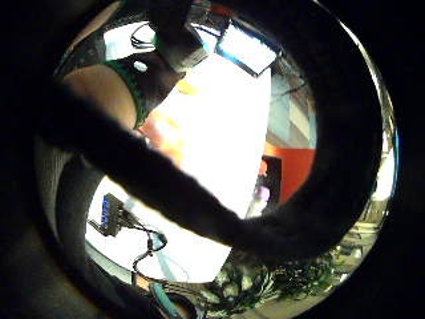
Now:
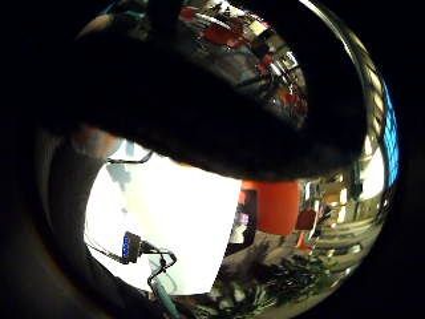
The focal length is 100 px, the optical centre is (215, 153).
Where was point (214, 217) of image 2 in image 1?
[227, 171]
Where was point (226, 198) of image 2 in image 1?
[245, 145]
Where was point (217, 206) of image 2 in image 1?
[232, 154]
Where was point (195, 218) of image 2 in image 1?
[198, 169]
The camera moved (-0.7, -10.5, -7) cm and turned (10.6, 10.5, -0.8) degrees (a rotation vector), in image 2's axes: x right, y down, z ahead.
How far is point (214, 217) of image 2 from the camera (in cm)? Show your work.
Match in image 1: (227, 171)
Lens distortion: too large to triangulate
Depth by eye ≈ 23.4 cm
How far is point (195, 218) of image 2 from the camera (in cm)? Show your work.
Match in image 1: (198, 169)
Lens distortion: too large to triangulate
Depth by eye ≈ 21.2 cm
